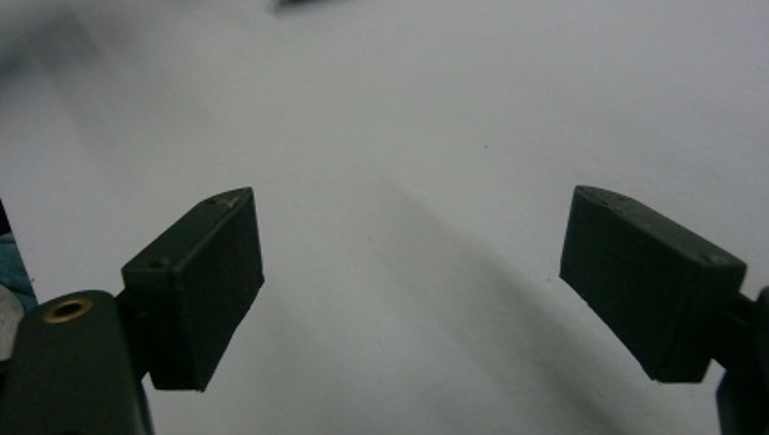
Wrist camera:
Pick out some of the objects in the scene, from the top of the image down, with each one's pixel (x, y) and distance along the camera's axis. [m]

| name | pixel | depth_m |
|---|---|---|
| black plastic part | [661, 287] | 0.080 |
| black plastic part | [184, 299] | 0.075 |
| black plastic part | [69, 372] | 0.060 |

